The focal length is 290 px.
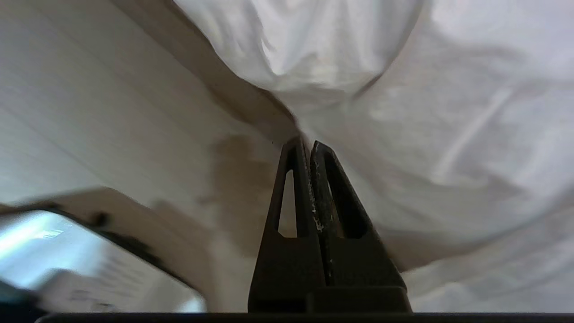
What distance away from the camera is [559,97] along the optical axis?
0.201 meters
